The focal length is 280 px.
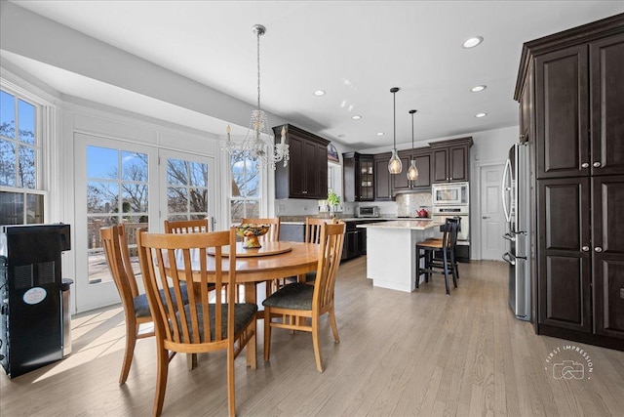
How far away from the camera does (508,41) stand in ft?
8.73

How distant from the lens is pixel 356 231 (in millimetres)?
6125

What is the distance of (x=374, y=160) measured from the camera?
696 cm

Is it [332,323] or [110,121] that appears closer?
[332,323]

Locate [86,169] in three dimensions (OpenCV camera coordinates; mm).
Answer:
(-2474, -427, 3117)

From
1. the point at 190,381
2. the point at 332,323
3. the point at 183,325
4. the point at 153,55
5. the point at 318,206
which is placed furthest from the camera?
the point at 318,206

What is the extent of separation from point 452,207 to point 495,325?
3414mm

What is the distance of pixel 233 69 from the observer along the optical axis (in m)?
3.14

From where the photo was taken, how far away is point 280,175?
476 cm

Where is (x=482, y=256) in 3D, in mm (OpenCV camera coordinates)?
(3472, 975, 5805)

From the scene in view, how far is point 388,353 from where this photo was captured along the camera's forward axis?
85.2 inches

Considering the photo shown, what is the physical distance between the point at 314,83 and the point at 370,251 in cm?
238

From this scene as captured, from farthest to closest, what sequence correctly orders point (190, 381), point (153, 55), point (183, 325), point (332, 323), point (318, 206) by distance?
point (318, 206), point (153, 55), point (332, 323), point (190, 381), point (183, 325)

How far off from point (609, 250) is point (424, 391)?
1.82 meters

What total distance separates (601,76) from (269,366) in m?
3.30

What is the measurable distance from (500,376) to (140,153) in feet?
13.8

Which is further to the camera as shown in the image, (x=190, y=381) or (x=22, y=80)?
(x=22, y=80)

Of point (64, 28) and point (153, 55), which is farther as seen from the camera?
point (153, 55)

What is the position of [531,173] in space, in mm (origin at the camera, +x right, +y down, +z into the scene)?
(1981, -316, 2562)

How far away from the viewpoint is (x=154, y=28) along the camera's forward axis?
241 centimetres

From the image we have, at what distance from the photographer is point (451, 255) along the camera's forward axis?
3.85m

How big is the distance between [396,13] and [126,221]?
3.58 meters

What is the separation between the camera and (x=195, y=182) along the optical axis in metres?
4.17
